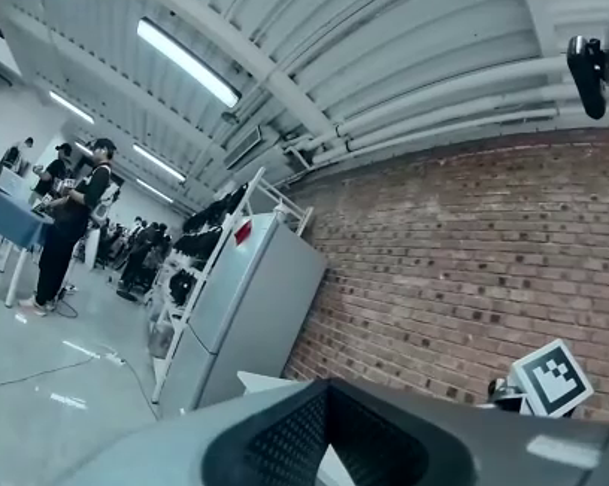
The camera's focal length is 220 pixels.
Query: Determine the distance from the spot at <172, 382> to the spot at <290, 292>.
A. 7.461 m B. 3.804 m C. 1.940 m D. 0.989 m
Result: D
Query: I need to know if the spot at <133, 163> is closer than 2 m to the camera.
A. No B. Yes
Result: A
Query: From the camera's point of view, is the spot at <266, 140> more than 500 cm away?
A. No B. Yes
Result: A
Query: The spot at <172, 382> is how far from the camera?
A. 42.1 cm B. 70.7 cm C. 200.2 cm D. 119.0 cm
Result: D
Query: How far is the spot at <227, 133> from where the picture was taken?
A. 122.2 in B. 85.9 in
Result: A
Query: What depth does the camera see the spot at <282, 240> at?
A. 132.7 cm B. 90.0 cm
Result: A
